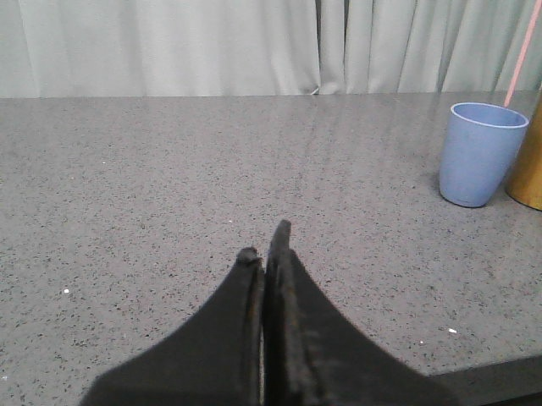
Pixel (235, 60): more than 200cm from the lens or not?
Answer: no
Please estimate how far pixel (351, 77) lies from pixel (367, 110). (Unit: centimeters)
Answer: 11.1cm
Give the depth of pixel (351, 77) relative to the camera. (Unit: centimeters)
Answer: 86.1cm
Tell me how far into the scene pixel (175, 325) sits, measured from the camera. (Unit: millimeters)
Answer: 317mm
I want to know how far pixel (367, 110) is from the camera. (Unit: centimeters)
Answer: 78.7cm
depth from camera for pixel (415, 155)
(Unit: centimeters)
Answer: 61.7cm
